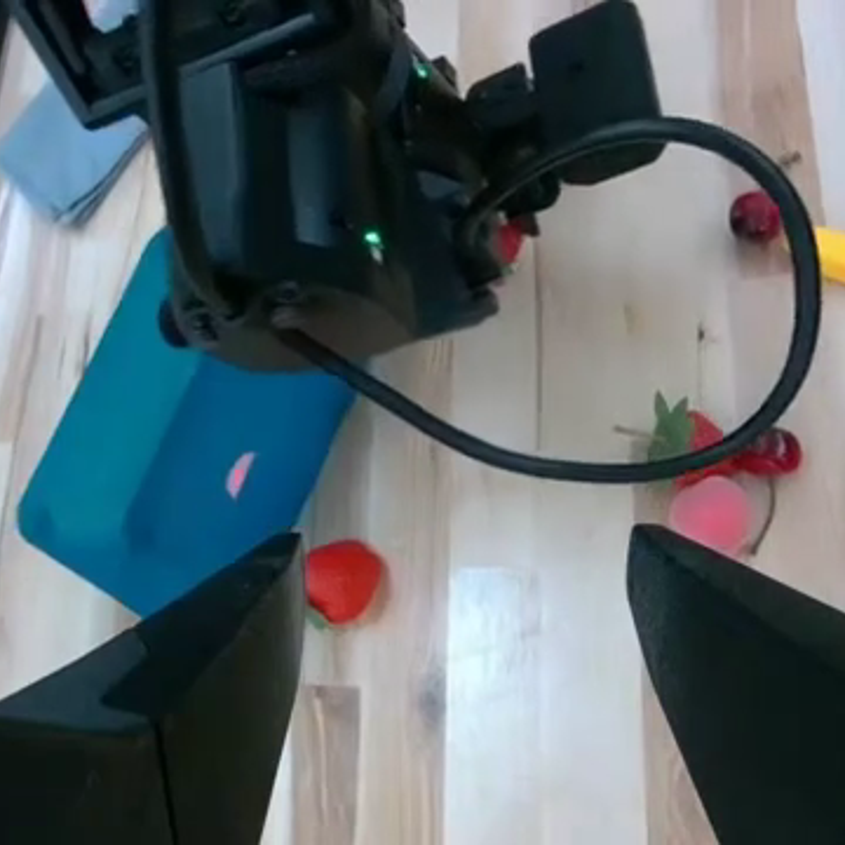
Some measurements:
Question: how far do I still have to push forward to be even with the pink fruit at pixel column 705, row 517
Answer: 18.4 cm

Question: The strawberry at pixel column 346, row 566 — how far ahead of the fingertips along the approach axis?
Answer: 22.3 cm

Question: Should you shift left or right to be lined up with the strawberry at pixel column 346, row 566?
Answer: Left

